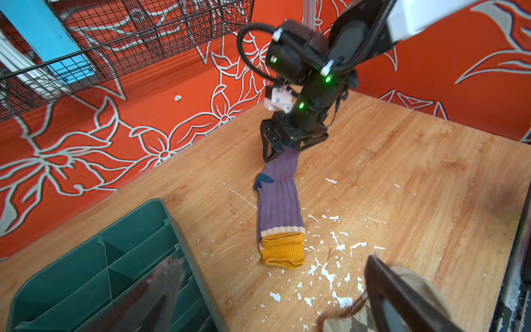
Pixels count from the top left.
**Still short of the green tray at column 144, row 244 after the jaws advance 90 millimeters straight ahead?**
yep

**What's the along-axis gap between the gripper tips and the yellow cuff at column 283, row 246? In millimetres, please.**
Something like 188 millimeters.

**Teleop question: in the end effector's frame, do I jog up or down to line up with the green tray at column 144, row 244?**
Move the gripper down.

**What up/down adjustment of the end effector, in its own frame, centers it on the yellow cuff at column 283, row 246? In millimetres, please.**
Shift 210 millimeters down.

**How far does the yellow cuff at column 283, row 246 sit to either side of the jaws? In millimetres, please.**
Around 28 millimeters to the right.

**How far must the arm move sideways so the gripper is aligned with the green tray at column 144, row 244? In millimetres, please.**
Probably 226 millimeters to the left.

